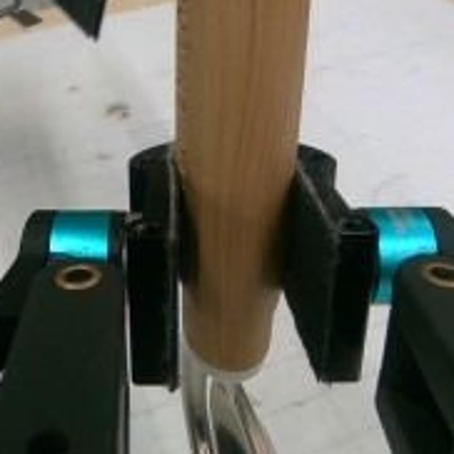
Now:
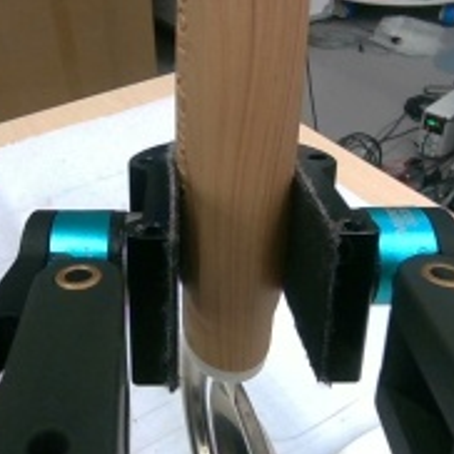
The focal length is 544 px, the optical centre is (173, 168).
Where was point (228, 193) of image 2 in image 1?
moved
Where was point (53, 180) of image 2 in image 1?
hidden
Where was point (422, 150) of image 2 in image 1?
out of view
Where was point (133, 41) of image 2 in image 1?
out of view
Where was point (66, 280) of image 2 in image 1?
on the gripper
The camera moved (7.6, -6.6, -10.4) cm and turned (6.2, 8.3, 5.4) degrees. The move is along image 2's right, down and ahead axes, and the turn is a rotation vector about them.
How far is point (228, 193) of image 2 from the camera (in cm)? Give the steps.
Same point in image 1: it moved, so can't triangulate
Depth by eye ≈ 8.5 cm
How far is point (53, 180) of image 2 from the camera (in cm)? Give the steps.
Same point in image 1: hidden, so can't triangulate
Depth by eye ≈ 58.6 cm
